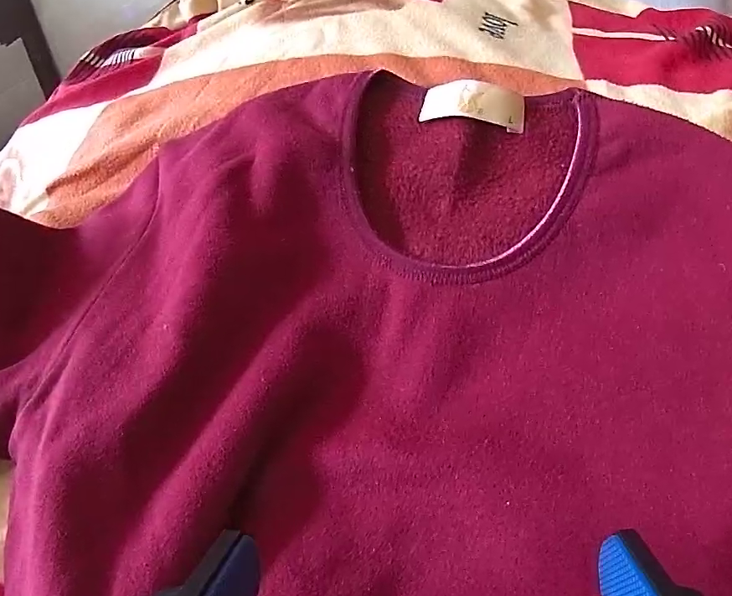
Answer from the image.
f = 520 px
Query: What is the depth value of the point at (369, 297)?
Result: I'd say 20.0cm.
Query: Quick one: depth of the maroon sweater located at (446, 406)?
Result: It's roughly 17.2cm from the lens.
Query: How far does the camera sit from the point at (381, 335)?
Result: It's roughly 19.2cm from the lens.
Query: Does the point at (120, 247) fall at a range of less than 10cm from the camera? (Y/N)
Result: N
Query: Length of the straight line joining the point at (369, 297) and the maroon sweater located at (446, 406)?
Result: Roughly 5.4cm in a straight line.
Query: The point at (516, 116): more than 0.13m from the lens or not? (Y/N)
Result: Y
